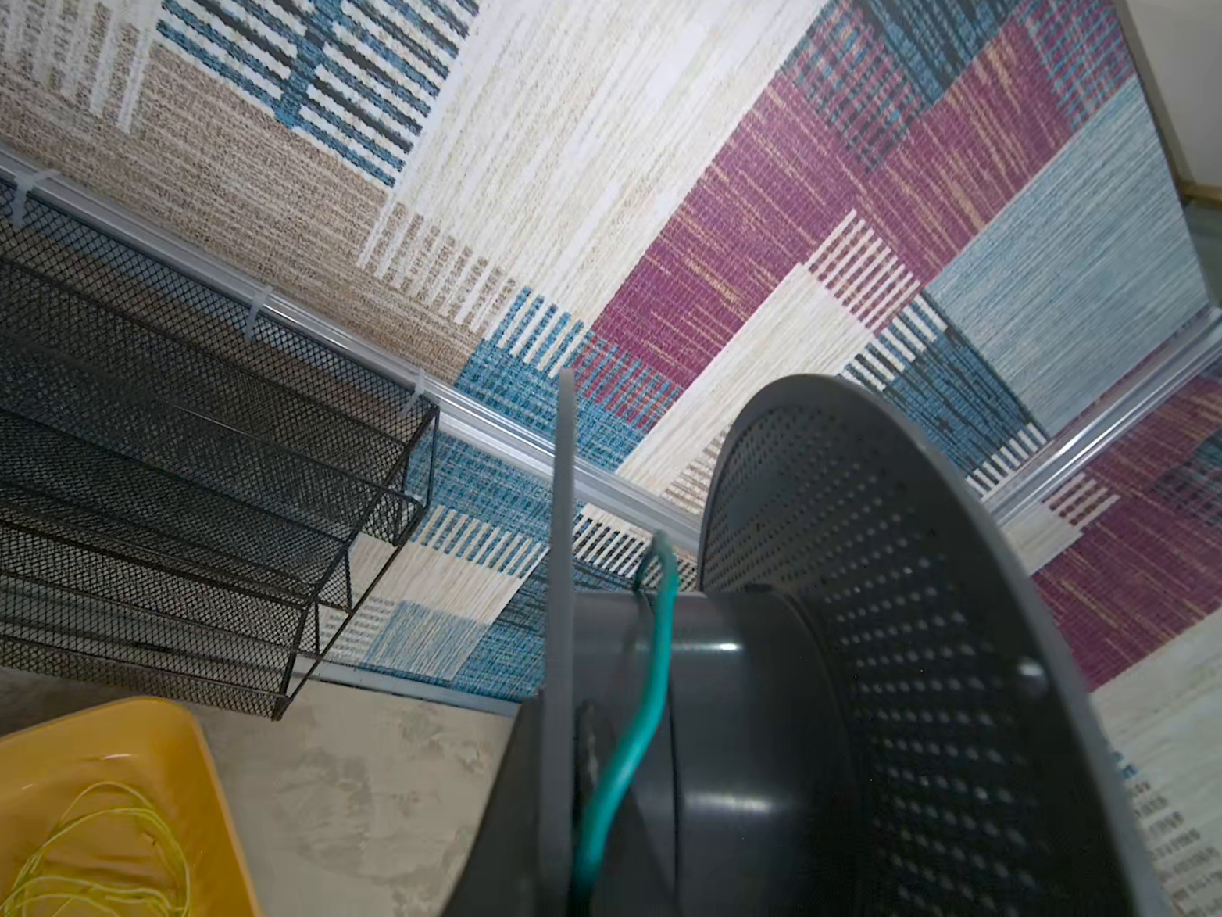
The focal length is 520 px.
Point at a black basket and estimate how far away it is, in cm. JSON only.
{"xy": [141, 459], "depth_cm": 47.3}
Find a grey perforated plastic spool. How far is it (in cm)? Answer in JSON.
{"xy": [849, 524], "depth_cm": 10.7}
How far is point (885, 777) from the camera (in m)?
0.09
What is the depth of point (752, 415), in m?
0.15
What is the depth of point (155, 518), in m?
0.51
